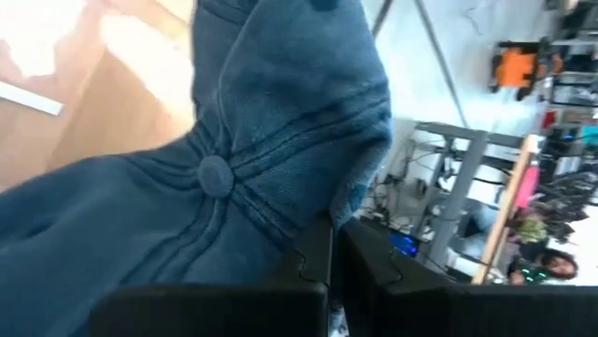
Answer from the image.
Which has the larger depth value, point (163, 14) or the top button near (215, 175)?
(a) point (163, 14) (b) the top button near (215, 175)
(a) point (163, 14)
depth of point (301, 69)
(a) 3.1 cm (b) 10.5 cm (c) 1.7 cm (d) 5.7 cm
(b) 10.5 cm
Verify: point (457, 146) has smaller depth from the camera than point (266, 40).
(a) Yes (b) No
(b) No
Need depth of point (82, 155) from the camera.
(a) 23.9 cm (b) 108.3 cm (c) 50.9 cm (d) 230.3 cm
(a) 23.9 cm
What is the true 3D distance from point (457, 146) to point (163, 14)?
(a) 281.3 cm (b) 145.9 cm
(a) 281.3 cm
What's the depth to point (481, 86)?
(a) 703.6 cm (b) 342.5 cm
(b) 342.5 cm
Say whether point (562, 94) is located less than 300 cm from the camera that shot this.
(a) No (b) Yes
(a) No
